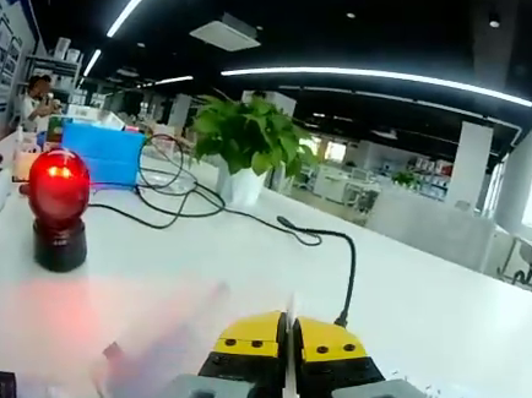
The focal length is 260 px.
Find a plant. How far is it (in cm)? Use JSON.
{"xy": [255, 138], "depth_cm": 63.7}
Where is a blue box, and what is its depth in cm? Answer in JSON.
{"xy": [108, 152], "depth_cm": 47.7}
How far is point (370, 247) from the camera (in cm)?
64.6
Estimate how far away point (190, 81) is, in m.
5.104
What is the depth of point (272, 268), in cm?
40.4
